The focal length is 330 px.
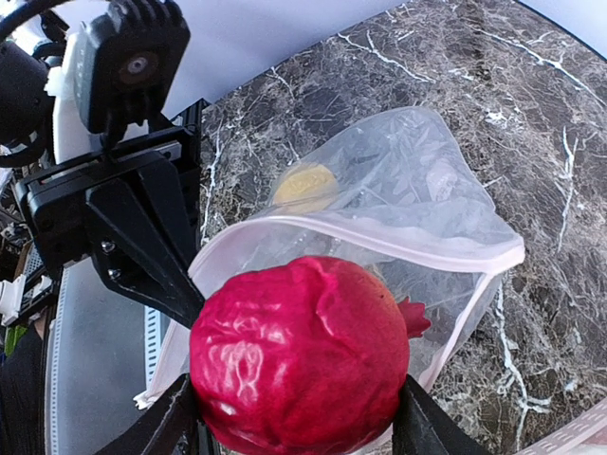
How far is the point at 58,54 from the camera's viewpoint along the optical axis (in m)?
0.191

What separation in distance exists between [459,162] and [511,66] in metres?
0.206

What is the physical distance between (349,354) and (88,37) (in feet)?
0.384

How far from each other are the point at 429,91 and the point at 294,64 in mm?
307

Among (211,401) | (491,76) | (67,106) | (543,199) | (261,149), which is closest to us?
(211,401)

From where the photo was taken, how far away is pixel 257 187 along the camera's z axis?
48.6 centimetres

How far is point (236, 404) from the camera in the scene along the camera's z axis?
71mm

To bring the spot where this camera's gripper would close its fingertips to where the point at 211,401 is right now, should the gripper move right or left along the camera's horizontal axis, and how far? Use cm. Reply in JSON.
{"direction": "left", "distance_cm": 2.2}

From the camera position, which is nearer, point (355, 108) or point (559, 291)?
point (559, 291)

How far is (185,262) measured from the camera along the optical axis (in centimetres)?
12.8

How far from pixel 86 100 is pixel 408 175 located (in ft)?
1.142

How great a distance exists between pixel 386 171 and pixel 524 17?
42.5 centimetres

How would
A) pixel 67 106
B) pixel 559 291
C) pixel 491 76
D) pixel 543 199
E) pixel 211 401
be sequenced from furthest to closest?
pixel 491 76 → pixel 543 199 → pixel 559 291 → pixel 67 106 → pixel 211 401

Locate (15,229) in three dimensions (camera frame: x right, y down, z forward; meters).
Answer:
(-2.556, 0.015, 2.214)

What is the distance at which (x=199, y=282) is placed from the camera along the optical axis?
12.6 centimetres

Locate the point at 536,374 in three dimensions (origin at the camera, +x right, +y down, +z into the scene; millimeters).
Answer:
(217, 132, 216)

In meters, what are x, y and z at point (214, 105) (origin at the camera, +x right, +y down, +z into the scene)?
(-0.180, -0.275, 0.681)

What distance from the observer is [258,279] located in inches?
3.55

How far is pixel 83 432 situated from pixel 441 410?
2.116 feet

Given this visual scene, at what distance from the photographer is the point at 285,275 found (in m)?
0.089

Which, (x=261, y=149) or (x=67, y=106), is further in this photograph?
(x=261, y=149)

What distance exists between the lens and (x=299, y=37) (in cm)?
61.8

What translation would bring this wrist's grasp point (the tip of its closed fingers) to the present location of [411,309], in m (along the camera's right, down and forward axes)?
(0.045, -0.020, 0.025)

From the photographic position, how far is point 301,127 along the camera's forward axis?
0.505 meters

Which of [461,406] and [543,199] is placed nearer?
[461,406]

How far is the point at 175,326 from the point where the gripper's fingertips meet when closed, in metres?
0.091

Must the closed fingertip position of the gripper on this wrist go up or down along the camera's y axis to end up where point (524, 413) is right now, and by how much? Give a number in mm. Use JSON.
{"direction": "down", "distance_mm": 112}
